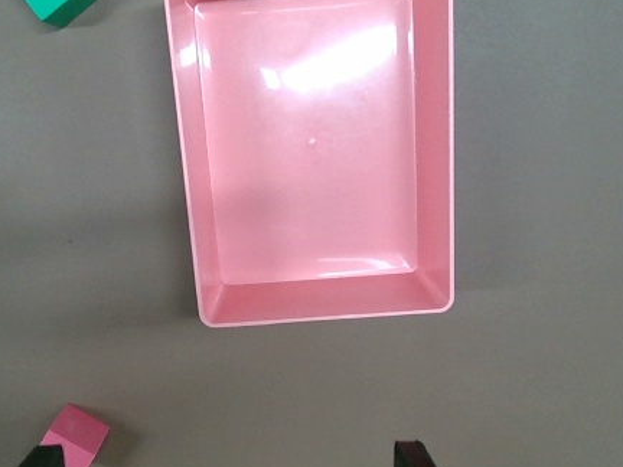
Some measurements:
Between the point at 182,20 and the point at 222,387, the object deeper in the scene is the point at 222,387.
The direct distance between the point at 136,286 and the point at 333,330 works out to 22.9 centimeters.
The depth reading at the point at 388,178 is 60.1 centimeters.
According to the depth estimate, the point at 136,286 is 61.4 centimeters from the camera.
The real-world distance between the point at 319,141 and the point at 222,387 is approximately 30.4 centimeters.
